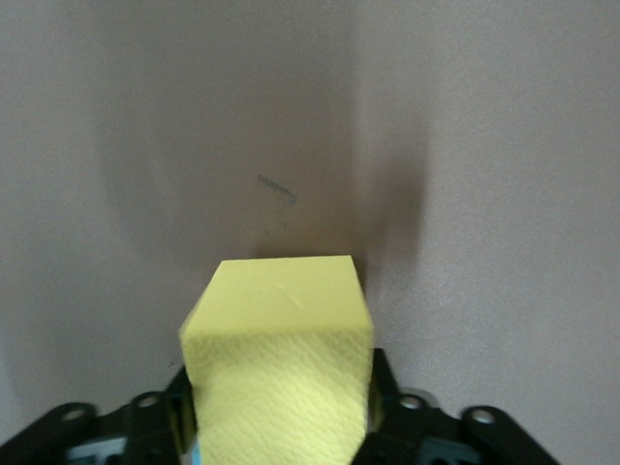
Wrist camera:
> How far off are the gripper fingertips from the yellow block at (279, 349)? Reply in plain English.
The distance separating the yellow block at (279, 349) from the fingertips is 5.3 cm.
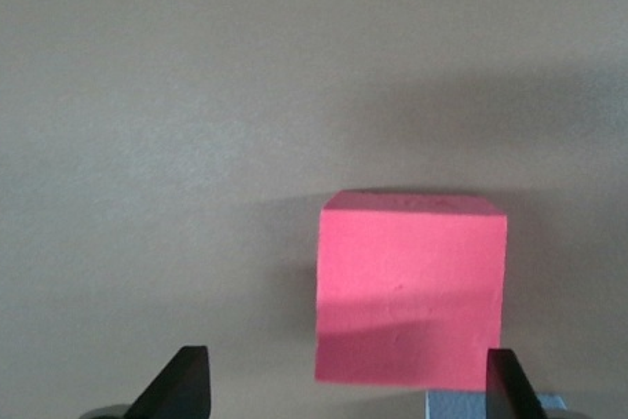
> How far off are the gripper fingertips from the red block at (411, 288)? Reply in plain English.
The distance separating the red block at (411, 288) from the fingertips is 3.6 cm.
